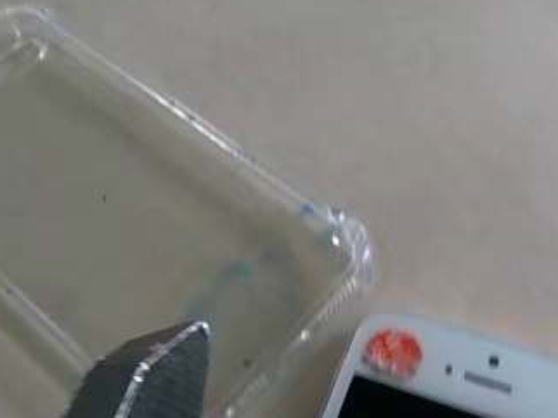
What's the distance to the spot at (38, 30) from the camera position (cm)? 20.2 centimeters
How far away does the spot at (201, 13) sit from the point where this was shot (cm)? 20.1 centimeters
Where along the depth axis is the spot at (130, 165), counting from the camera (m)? 0.173 meters
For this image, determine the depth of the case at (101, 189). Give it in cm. 17.0 centimeters
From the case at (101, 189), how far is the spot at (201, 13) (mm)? 63 millimeters
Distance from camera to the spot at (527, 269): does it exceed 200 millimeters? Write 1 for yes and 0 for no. 0
